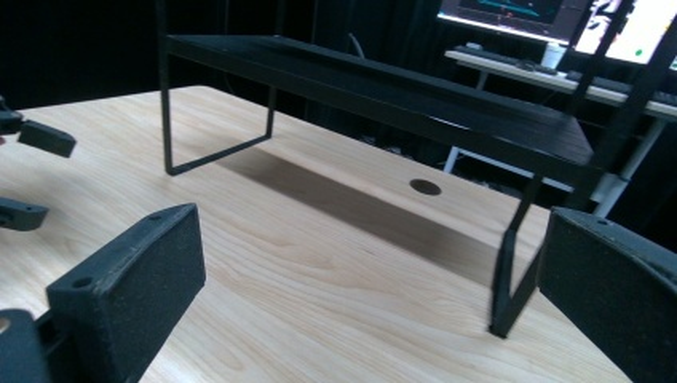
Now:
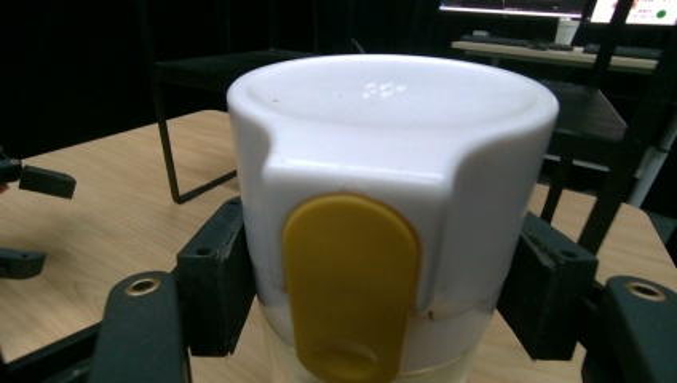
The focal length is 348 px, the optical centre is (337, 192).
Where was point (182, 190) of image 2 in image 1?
[175, 163]
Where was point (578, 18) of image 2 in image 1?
[565, 45]
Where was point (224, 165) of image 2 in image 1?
[217, 142]
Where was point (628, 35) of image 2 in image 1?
[607, 68]
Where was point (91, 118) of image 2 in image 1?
[73, 77]
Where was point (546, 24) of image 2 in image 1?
[536, 46]
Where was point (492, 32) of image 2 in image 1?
[484, 46]
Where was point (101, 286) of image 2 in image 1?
[92, 245]
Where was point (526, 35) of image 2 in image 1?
[515, 54]
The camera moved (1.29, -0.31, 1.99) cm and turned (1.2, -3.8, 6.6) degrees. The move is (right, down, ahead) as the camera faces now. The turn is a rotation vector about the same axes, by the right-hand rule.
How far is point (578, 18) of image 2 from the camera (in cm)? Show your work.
In image 1: (565, 45)
Lens distortion: small
Corrected for the turn = (565, 45) rotated by (-1.2, 3.8, -6.6) degrees = (578, 20)
Disparity in y = 20 − 18 = 2 px, too small to triangulate
Depth by eye ≈ 161.1 cm
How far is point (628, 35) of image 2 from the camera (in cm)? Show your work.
In image 1: (607, 68)
Lens distortion: small
Corrected for the turn = (607, 68) rotated by (-1.2, 3.8, -6.6) degrees = (627, 37)
Disparity in y = 37 − 35 = 2 px, too small to triangulate
Depth by eye ≈ 154.9 cm
